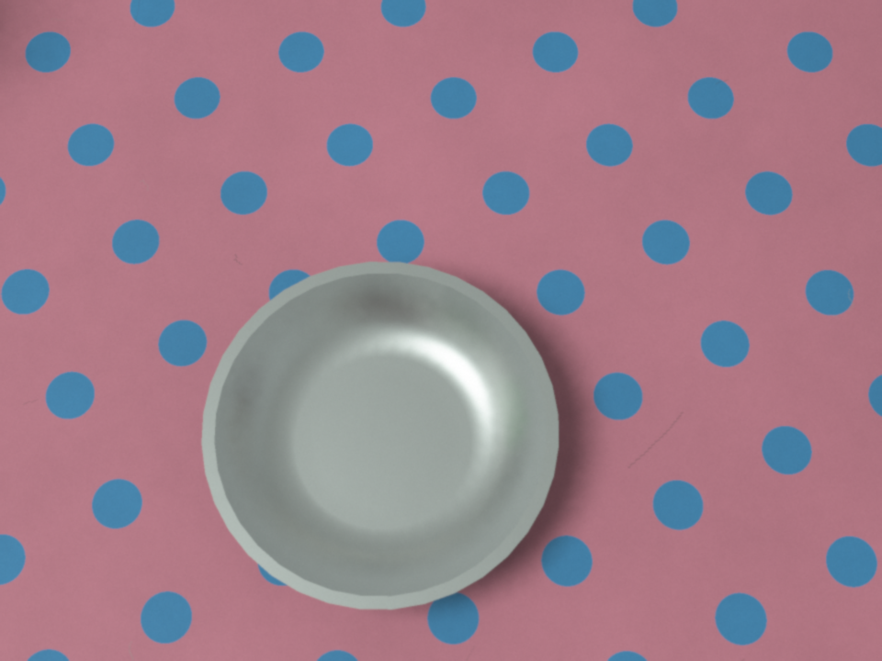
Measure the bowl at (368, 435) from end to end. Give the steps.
True size ≈ 8.3 cm
Edge pixels: (202, 435), (558, 435)
Apparent size = 558 − 202 = 356 px
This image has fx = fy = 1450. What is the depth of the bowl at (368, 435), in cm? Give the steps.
Distance = focal length × true size ÷ apparent size = 1450 × 8.3 ÷ 356 = 33.8 cm
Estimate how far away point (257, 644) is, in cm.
34.2
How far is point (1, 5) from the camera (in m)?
0.393
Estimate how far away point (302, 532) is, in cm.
34.3
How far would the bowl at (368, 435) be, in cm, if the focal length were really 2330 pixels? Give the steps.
Distance = focal length × true size ÷ apparent size = 2330 × 8.3 ÷ 356 = 54.3 cm
